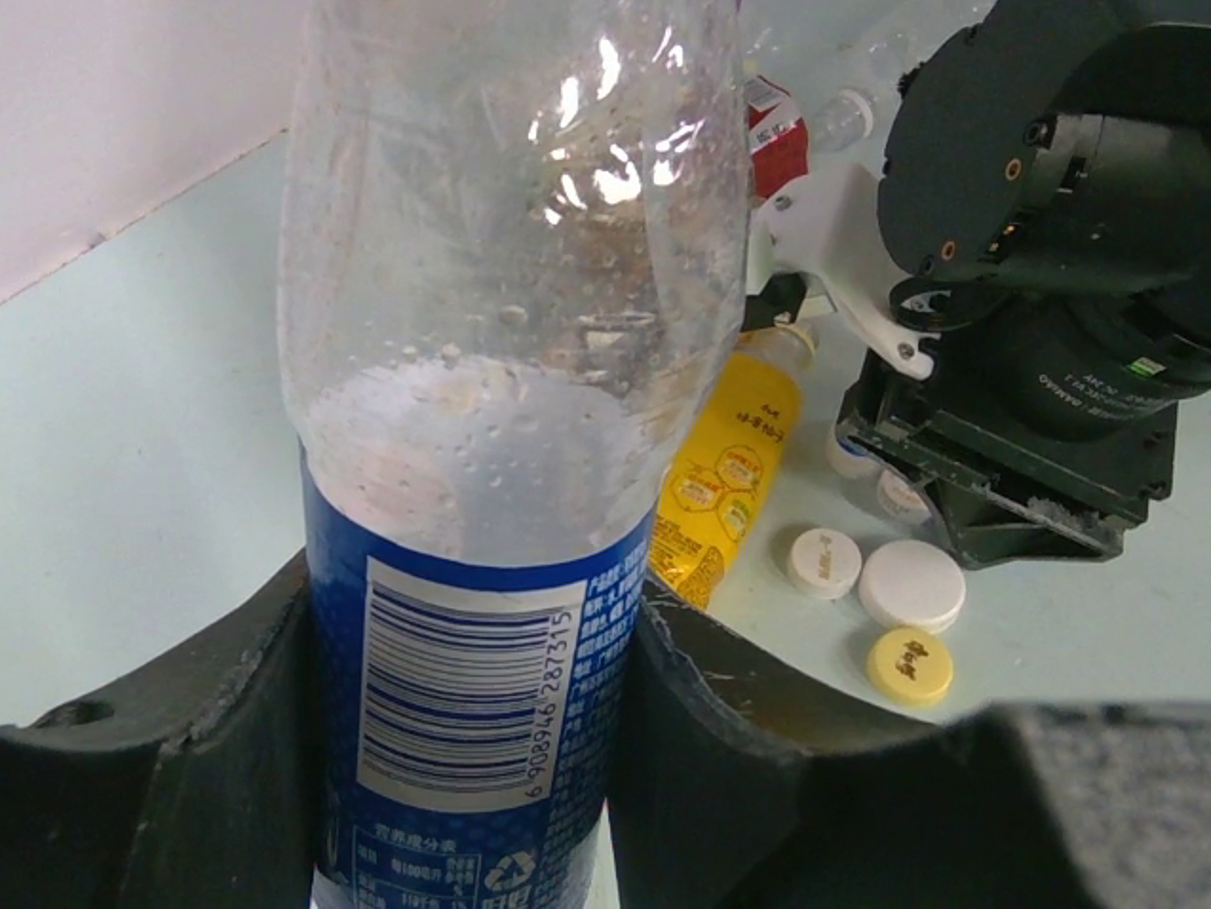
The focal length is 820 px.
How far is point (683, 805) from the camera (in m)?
0.075
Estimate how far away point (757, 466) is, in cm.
35.1
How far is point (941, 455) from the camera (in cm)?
26.9
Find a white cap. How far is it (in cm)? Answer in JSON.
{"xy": [913, 580], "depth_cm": 34.0}
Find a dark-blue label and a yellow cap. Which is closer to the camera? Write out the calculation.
Dark-blue label: at (470, 651), depth ≈ 8.1 cm
Yellow cap: at (907, 662), depth ≈ 32.4 cm
Depths: 8.1 < 32.4
Closer: dark-blue label
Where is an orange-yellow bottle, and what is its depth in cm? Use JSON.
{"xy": [729, 461], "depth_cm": 35.1}
